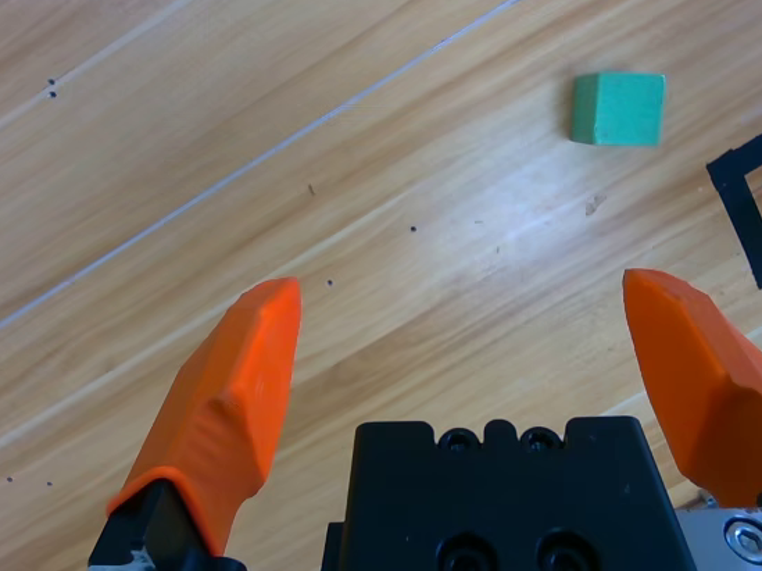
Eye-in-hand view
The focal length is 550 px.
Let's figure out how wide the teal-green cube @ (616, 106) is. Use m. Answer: Looks like 0.051 m.
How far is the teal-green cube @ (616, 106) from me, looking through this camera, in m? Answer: The depth is 0.308 m.
